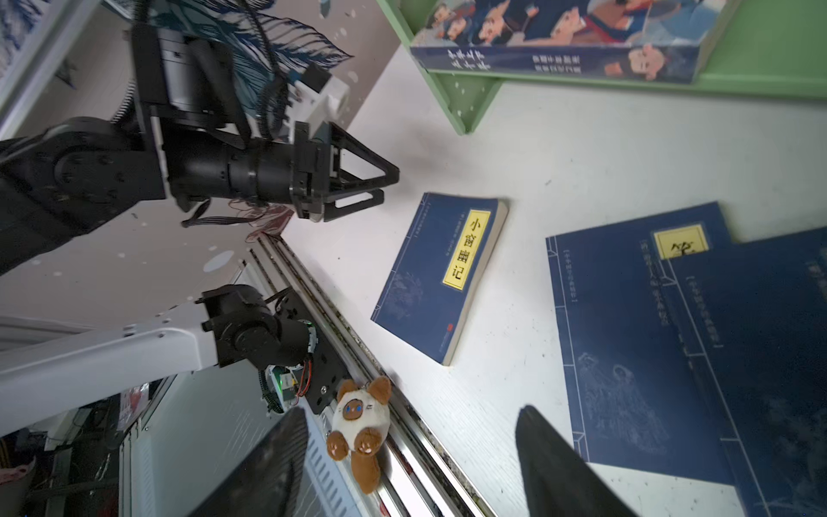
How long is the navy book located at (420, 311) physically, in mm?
About 184 mm
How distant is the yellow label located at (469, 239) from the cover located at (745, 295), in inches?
About 8.7 in
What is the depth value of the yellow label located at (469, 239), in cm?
About 34.4 cm
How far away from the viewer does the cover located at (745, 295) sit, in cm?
About 20.2 cm
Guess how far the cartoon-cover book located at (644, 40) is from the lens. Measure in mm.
About 167 mm
